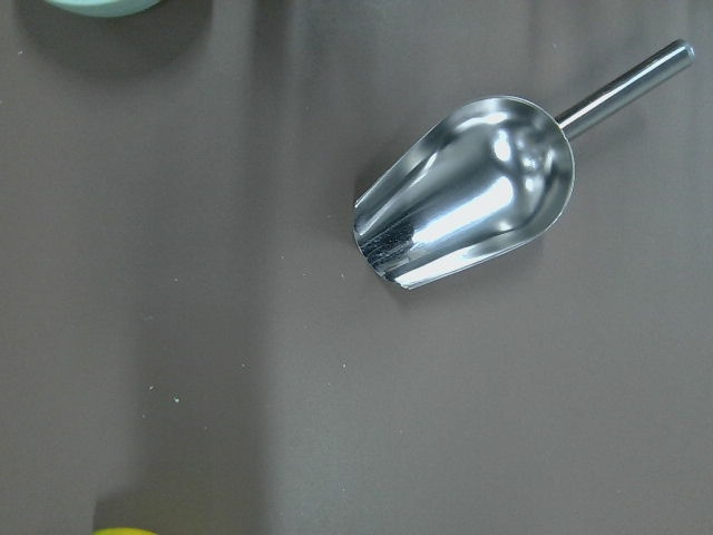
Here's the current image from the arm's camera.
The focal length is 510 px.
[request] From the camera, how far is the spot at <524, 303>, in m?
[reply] 0.364 meters
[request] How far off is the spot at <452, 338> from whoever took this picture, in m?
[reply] 0.362 meters
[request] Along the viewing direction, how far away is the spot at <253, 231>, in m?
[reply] 0.356 meters
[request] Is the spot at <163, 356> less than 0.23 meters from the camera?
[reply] no
